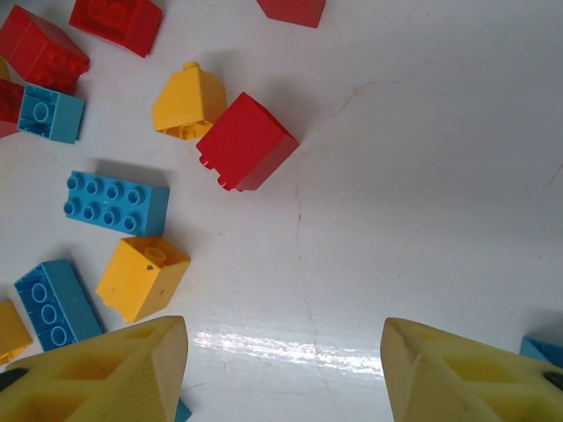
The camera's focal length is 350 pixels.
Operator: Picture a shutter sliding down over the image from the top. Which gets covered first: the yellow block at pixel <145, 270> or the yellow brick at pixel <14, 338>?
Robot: the yellow block
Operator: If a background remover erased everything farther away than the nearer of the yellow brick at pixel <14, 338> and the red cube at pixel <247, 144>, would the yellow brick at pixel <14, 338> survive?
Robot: no
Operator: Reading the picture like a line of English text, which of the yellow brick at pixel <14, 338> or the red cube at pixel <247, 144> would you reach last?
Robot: the red cube
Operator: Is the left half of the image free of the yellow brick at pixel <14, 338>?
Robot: no
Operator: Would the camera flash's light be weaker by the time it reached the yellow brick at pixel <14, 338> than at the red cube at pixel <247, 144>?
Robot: yes
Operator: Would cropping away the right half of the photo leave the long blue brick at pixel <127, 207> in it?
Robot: yes
